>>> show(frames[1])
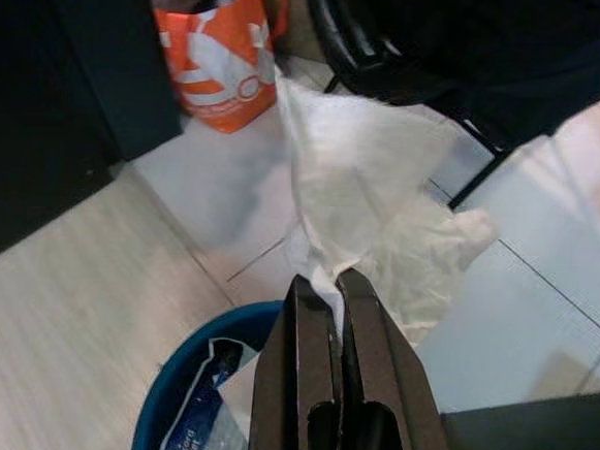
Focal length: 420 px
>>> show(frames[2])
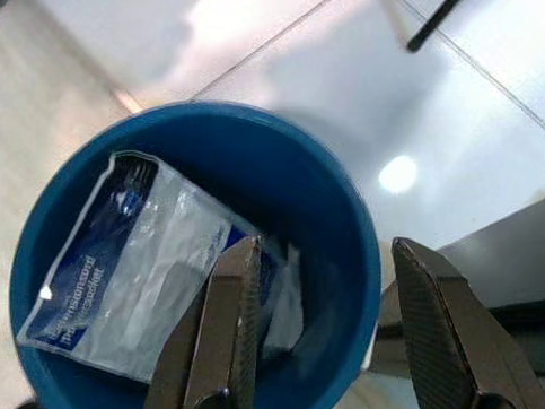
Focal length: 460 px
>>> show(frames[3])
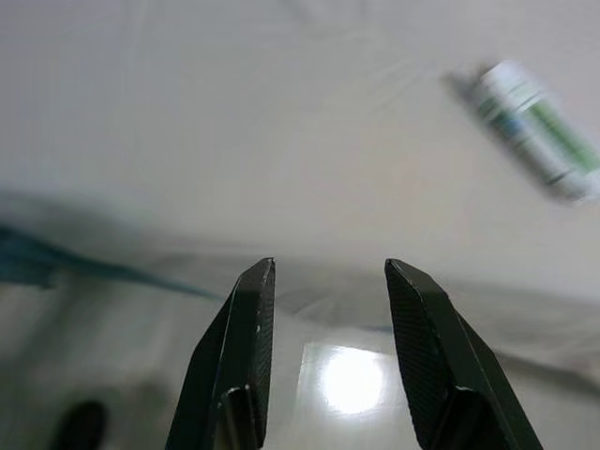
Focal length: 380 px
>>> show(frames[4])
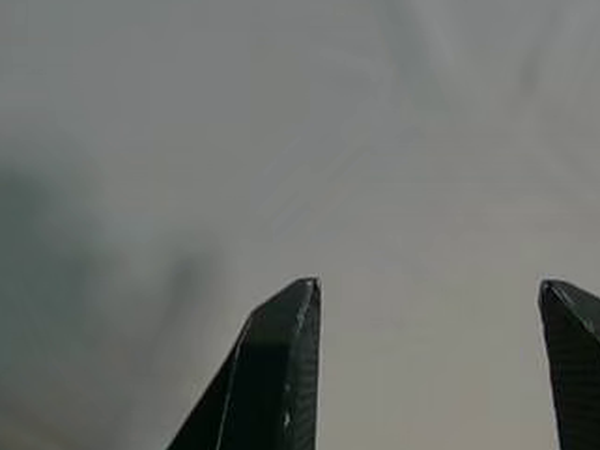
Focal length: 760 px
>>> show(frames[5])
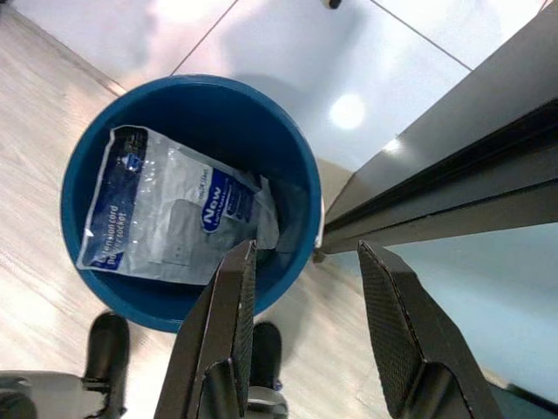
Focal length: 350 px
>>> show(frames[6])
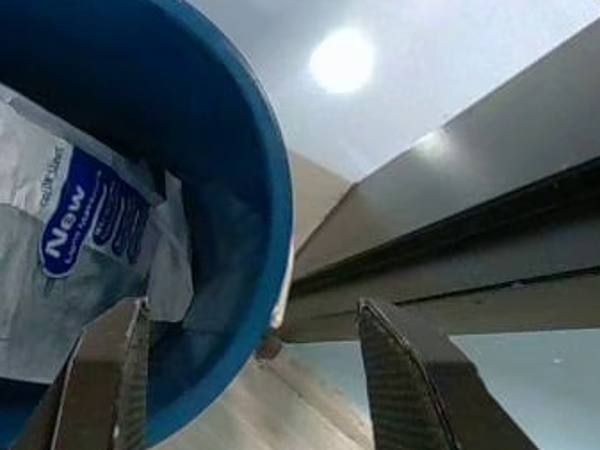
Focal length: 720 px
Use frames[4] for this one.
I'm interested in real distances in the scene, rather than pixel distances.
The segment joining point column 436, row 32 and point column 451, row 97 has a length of 4.4 centimetres.
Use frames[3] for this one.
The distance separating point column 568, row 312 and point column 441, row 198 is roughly 14.5 centimetres.
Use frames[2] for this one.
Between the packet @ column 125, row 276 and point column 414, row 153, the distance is 51.9 centimetres.
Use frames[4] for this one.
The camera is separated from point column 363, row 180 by 34.7 centimetres.
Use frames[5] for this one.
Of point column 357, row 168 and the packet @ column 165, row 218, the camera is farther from point column 357, row 168.
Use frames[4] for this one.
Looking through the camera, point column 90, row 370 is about 31.7 centimetres away.
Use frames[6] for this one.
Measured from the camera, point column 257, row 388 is 68.9 centimetres away.
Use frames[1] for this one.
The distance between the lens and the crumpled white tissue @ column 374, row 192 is 10.5 centimetres.
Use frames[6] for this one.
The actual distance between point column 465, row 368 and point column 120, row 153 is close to 53.0 centimetres.
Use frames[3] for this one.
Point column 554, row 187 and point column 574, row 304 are 10.0 centimetres apart.
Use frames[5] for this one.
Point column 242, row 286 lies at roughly 8.7 centimetres from the camera.
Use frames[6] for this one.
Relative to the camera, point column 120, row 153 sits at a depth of 58.8 centimetres.
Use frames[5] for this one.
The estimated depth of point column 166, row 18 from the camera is 75.9 centimetres.
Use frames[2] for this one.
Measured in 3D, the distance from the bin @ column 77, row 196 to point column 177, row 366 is 36.8 centimetres.
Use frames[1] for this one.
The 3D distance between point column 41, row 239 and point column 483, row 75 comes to 81.5 centimetres.
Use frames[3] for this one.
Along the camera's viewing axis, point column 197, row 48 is 38.6 centimetres out.
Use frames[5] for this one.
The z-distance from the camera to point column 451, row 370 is 6.6 centimetres.
